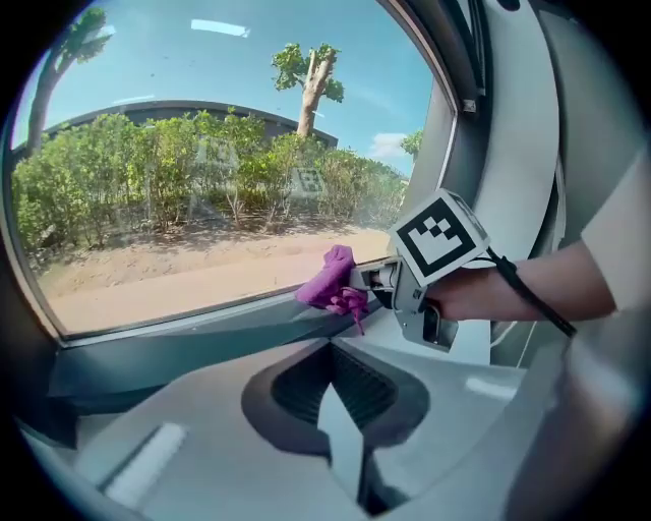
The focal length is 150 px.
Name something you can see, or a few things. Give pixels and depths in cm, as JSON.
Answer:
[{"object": "cloth", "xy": [331, 281], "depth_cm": 22.5}]

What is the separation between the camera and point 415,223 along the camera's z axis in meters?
0.123

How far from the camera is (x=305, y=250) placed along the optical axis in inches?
32.97

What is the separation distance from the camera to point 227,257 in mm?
628

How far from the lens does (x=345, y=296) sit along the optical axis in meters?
0.234

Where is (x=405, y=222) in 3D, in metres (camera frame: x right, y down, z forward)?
(0.071, -0.038, 0.130)

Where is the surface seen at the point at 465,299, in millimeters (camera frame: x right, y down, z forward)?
(147, 39, 128)

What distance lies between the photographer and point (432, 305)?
0.481 feet

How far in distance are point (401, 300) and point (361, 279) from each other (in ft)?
0.218

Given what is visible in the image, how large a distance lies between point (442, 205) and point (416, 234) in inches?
1.34

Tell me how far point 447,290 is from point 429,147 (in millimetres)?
612

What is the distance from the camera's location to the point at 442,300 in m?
0.142

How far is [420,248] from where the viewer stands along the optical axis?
12.2cm

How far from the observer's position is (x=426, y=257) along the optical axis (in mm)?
119

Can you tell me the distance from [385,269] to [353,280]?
5.7 cm
